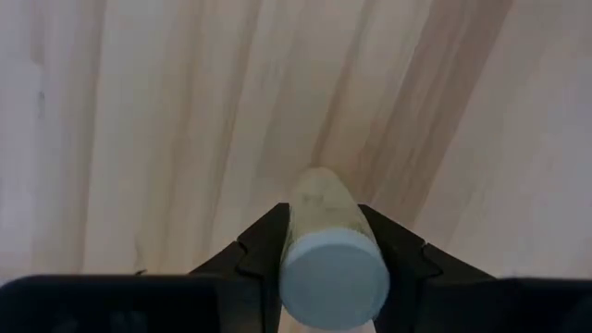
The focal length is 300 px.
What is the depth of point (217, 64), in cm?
10.9
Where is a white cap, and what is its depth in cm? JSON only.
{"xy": [334, 274], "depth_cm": 6.5}
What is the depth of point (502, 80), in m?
0.110
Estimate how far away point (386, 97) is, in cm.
11.3
